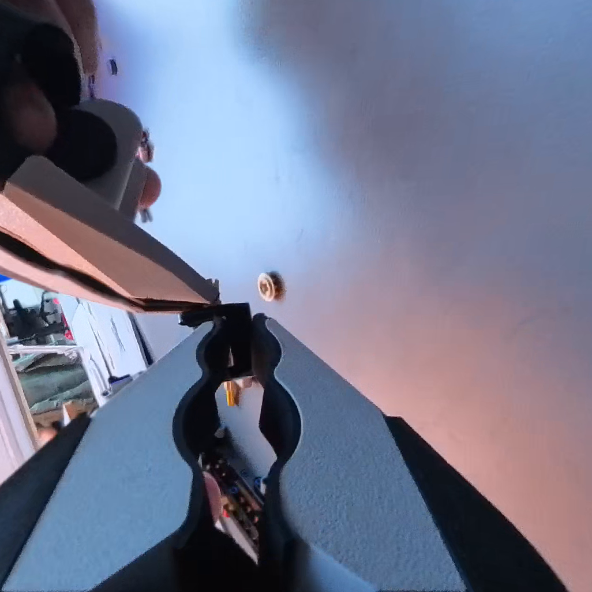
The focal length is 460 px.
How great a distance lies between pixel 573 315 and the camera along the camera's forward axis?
11.3 cm

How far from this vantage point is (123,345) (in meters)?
0.452

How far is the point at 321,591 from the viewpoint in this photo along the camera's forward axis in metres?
0.062

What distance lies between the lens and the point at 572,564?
12.3 cm

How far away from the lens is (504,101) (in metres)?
0.118

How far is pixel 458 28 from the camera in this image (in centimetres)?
12.3

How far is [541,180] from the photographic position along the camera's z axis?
11.4 centimetres

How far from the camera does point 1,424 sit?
0.480 meters

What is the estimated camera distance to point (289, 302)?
20.2 centimetres
